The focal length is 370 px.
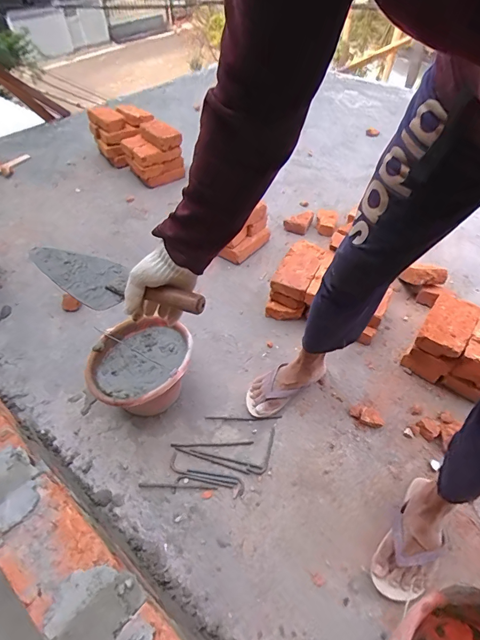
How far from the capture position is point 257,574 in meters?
0.723

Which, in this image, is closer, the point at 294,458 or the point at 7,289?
the point at 294,458

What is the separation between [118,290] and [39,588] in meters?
0.421

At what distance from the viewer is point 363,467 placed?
0.852 metres

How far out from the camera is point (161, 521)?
774 mm

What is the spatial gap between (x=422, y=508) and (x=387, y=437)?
0.660 ft

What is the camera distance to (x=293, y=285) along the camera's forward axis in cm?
104.5

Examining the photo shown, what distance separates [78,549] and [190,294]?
0.385 m

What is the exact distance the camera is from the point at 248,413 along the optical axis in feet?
3.083

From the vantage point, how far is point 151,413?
93.6cm

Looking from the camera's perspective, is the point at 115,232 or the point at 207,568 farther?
the point at 115,232

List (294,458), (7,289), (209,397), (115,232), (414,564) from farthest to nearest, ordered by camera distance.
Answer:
1. (115,232)
2. (7,289)
3. (209,397)
4. (294,458)
5. (414,564)

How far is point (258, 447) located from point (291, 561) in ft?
0.767

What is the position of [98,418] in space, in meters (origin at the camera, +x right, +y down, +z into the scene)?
(-0.353, 0.245, 0.917)

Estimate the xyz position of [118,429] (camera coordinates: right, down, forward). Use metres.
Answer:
(-0.297, 0.267, 0.900)

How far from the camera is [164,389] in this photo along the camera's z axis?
0.813 meters

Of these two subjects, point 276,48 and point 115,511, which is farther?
point 115,511

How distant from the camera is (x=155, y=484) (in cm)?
82.1

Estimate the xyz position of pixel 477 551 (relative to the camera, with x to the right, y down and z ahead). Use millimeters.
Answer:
(477, 465, 743)

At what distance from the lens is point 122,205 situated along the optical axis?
153.0 cm

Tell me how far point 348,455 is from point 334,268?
19.11 inches

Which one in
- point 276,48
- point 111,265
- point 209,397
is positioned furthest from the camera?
point 209,397

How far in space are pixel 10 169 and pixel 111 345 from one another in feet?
4.167
